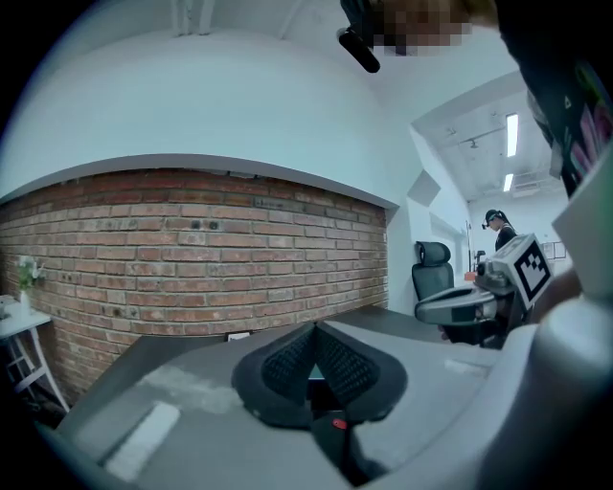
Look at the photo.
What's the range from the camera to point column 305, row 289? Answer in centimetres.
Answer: Depth: 66.5 cm.
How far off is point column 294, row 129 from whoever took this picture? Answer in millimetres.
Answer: Point column 294, row 129 sits about 537 mm away.
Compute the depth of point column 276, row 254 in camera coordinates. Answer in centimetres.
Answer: Close to 61.5 cm.
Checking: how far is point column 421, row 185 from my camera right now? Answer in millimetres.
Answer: The camera is 784 mm from point column 421, row 185.
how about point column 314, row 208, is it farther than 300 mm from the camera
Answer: yes
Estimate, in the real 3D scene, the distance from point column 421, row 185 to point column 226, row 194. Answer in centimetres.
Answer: It comes to 115.1 cm.
